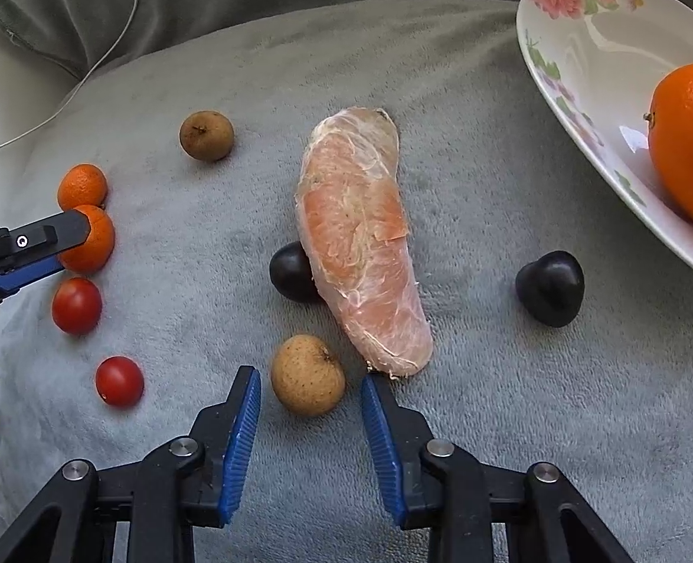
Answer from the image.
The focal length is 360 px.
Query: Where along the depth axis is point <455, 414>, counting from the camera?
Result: around 4 in
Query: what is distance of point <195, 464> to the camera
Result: around 3 in
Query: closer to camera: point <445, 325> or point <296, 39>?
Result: point <445, 325>
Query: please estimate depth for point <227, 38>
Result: around 8 in
